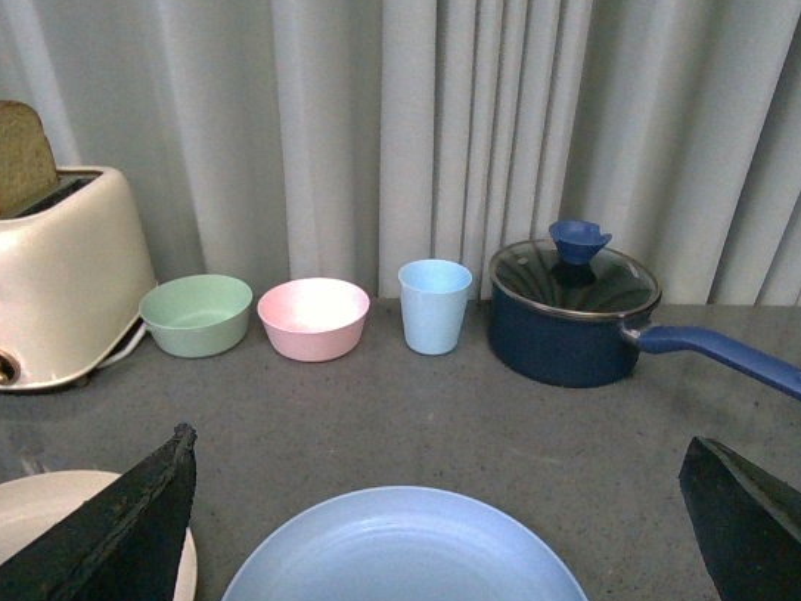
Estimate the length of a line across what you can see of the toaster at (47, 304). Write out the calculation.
Actual span ≈ 15.7 cm
Opposite edges: (16, 212), (74, 380)
Apparent span = √((74 - 16)² + (380 - 212)²) = 178 px
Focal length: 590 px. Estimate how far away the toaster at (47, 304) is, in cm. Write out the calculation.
Distance = focal length × actual span / apparent span = 590 × 15.7 / 178 = 52.0 cm
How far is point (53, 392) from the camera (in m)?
0.557
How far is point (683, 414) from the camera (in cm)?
54.1
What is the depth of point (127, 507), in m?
0.078
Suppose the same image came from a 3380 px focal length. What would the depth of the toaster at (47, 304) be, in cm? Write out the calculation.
Distance = focal length × actual span / apparent span = 3380 × 15.7 / 178 = 298.1 cm
